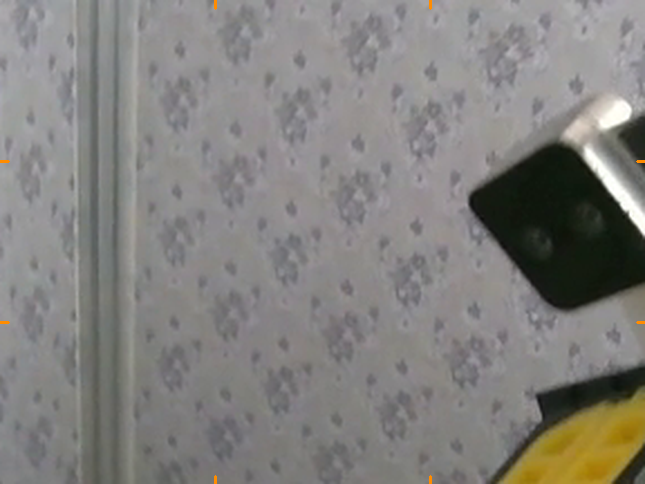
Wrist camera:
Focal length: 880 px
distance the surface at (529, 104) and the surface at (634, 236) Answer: 52.5 centimeters
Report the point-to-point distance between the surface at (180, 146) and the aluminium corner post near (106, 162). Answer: 7.3 centimeters
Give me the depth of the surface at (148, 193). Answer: 84.6 centimeters
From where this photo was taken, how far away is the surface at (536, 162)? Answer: 20.4 centimeters
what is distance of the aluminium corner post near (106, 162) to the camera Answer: 83.1 centimeters
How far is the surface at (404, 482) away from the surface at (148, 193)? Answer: 36.5 centimeters
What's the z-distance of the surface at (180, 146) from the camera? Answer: 82.4 centimeters
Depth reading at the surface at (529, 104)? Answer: 70.4 centimeters
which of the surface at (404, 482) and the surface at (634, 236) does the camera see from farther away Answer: the surface at (404, 482)
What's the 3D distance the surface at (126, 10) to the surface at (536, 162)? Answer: 67.2 centimeters
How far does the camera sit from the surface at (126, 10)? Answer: 80.7 centimeters
